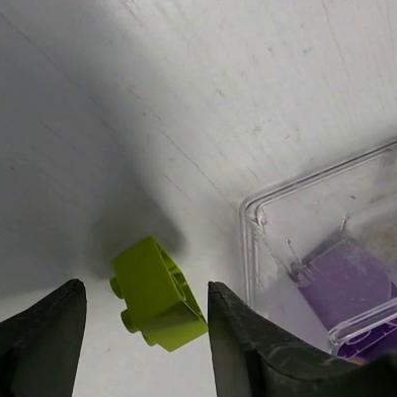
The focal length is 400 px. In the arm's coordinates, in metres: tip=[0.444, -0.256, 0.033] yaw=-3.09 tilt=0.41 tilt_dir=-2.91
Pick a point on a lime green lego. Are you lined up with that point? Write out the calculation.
Lime green lego: at (157, 291)
Going straight down, the gripper lands at: (145, 289)
Error right in the picture ≈ 0.002 m
Error up in the picture ≈ 0.008 m
Picture right, in the arm's axes = (cos(yaw), sin(yaw)) = (cos(-3.09), sin(-3.09)) = (-0.999, -0.052)
Picture up, in the arm's axes = (-sin(yaw), cos(yaw)) = (0.052, -0.999)
Move = error right × picture right + error up × picture up = 0.002 × (-0.999, -0.052) + 0.008 × (0.052, -0.999) = (-0.002, -0.008) m
Target = tip + move = (0.444, -0.256) + (-0.002, -0.008) = (0.442, -0.264) m
Distance to move = √((-0.002)² + (-0.008)²) = 0.008 m
Lined up (within 0.02 m)? 0.008 < 0.02, so yes
